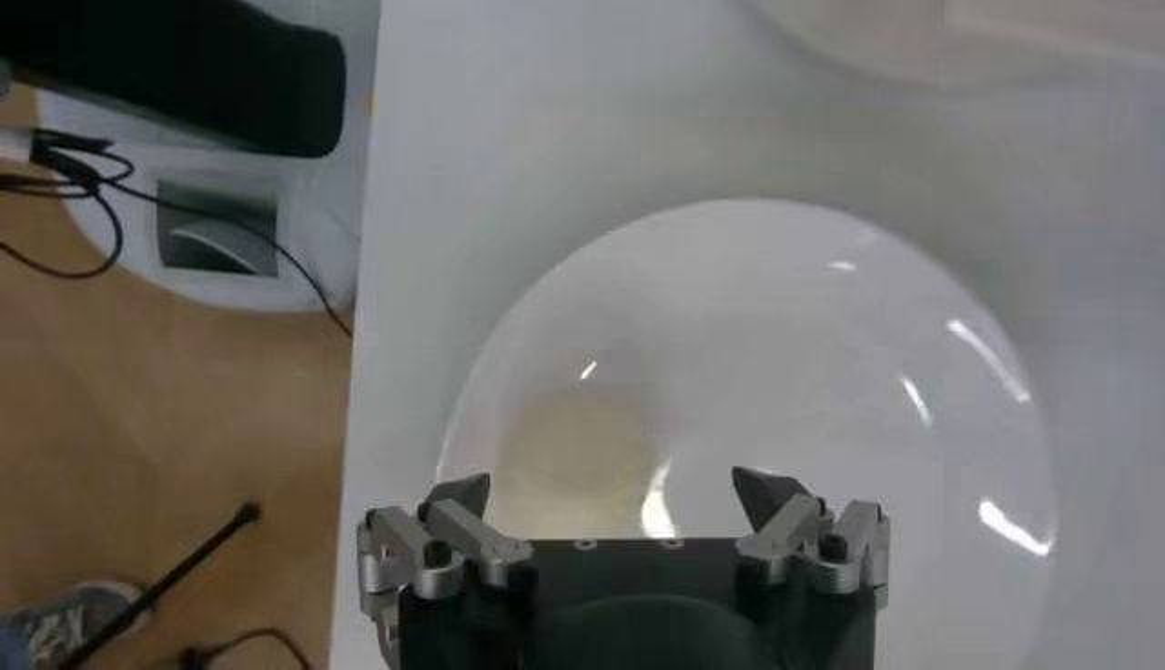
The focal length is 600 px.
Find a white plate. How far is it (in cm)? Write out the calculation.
Pixel: (820, 345)
Edge pixels: (511, 313), (1054, 513)
Size in the image = √((1054 − 511)² + (513 − 313)²) = 579 px
Actual size ≈ 28.3 cm
Depth = focal length × actual size / size in the image = 600 × 28.3 / 579 = 29.3 cm
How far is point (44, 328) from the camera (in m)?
1.068
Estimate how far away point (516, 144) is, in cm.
31.9
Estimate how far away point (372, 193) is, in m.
0.320
